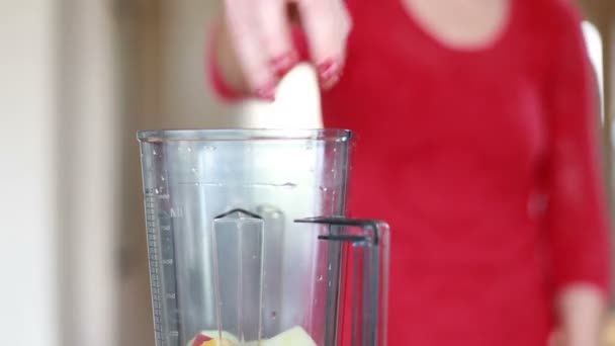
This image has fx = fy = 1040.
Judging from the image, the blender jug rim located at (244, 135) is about 14.5 centimetres long.
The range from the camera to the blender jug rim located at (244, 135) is 70.2 centimetres.
